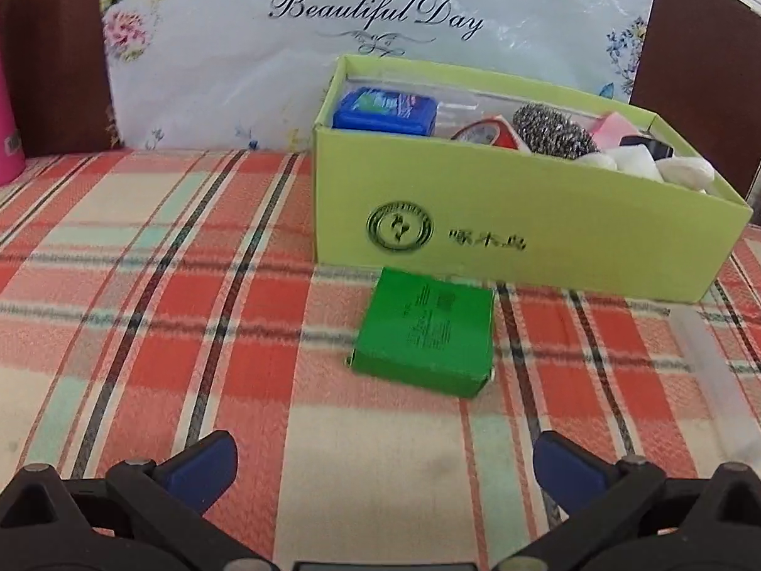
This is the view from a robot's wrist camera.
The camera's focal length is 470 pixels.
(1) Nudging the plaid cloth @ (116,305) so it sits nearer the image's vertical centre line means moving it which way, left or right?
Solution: Right.
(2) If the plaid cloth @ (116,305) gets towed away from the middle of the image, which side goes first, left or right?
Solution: Left.
